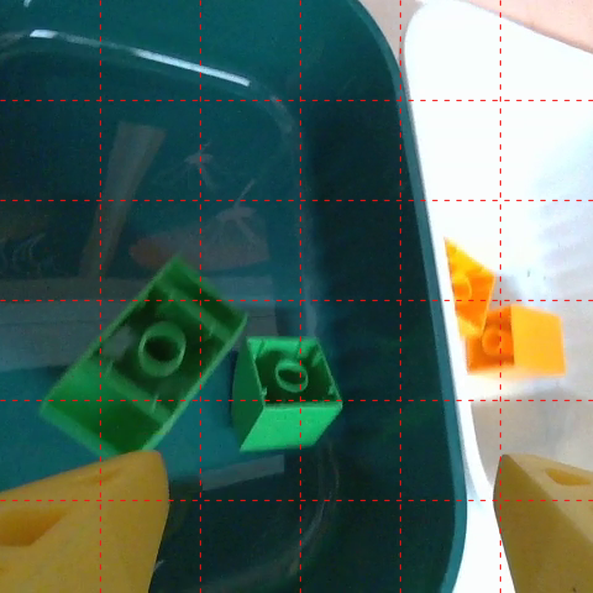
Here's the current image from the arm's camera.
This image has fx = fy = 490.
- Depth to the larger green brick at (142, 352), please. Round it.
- Its depth is about 0.14 metres.
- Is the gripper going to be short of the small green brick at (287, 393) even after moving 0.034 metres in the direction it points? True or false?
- True.
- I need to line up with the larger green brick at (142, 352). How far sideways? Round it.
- About 0.05 metres to the left, I think.
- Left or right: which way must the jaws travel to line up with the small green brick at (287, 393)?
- Left, that's it.
